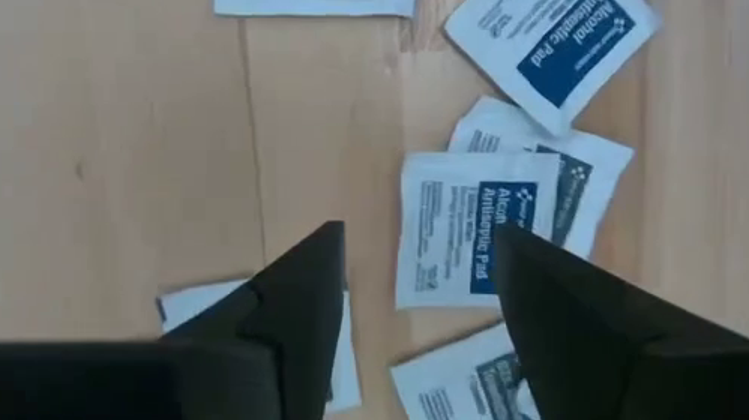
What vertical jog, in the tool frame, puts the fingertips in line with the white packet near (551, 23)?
Up by 42 mm
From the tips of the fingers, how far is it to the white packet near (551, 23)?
About 80 mm
